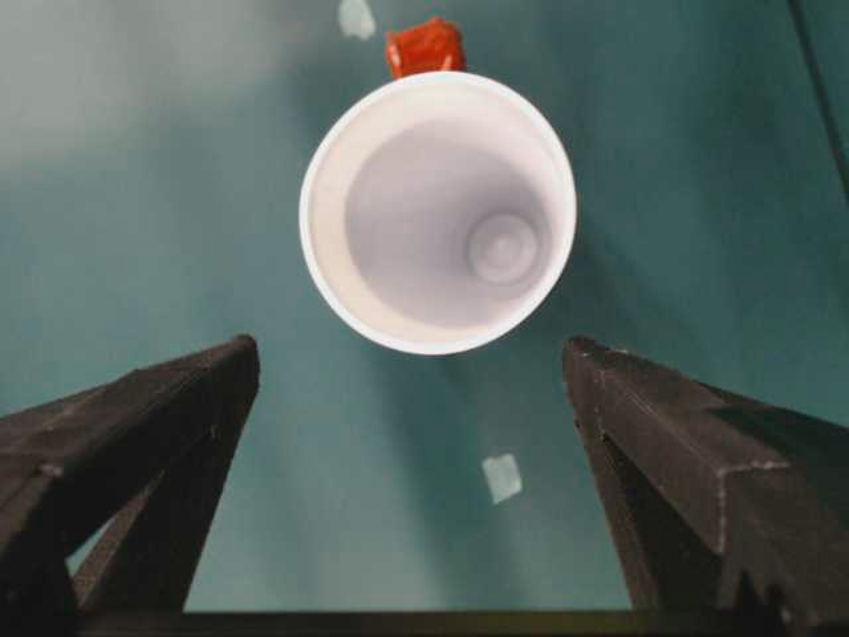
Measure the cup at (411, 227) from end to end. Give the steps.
Actual size: about 7.9 cm
Edges: (332, 310), (531, 103)
Size in pixels = sqrt((531 - 332)^2 + (310 - 103)^2) = 287 px
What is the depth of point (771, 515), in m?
0.062
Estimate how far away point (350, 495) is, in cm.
32.7
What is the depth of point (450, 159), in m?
0.265
